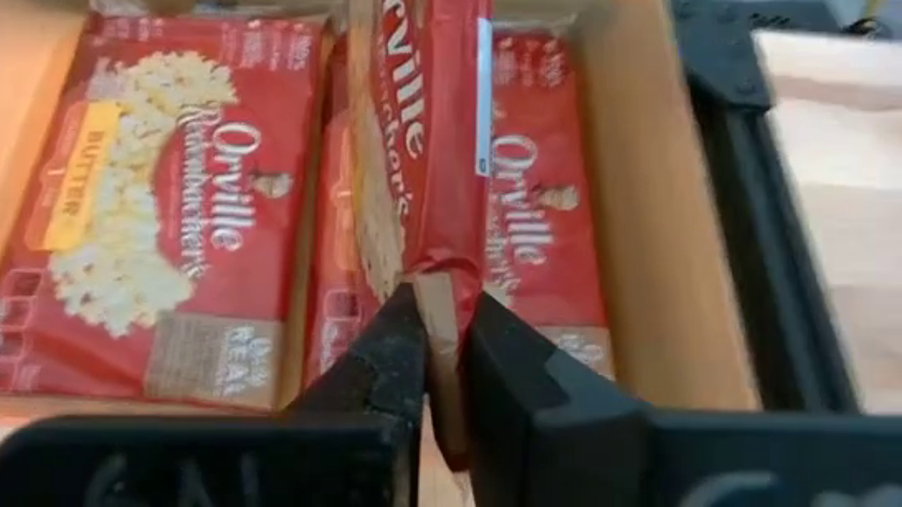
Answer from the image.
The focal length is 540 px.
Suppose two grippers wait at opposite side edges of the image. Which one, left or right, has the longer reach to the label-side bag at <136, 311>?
Right
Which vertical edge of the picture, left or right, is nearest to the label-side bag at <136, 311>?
Left
